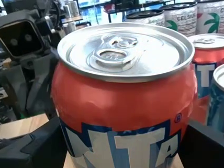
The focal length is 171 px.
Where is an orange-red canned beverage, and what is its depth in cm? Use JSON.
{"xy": [123, 104], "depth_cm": 5.9}
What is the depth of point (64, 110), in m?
0.07
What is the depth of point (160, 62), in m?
0.07
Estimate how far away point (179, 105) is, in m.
0.07
